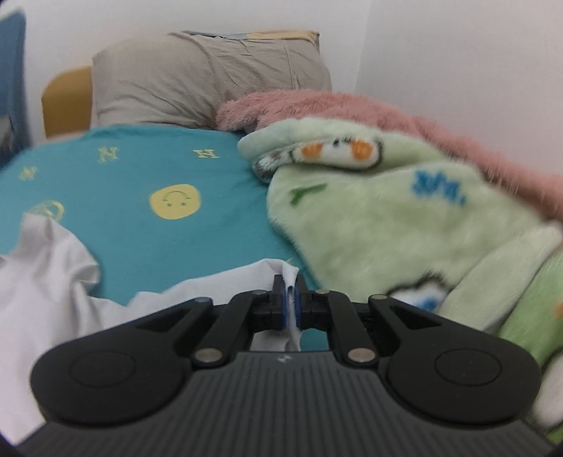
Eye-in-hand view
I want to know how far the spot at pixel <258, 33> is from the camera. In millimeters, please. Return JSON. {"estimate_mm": 622}
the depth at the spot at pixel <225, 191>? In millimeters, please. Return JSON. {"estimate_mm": 359}
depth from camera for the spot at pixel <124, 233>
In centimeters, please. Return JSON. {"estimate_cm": 25.5}
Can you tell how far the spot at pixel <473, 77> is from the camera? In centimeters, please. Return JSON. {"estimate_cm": 39.1}
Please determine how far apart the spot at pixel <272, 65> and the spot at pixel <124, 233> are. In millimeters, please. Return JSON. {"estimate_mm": 549}
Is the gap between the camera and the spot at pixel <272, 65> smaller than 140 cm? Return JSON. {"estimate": true}
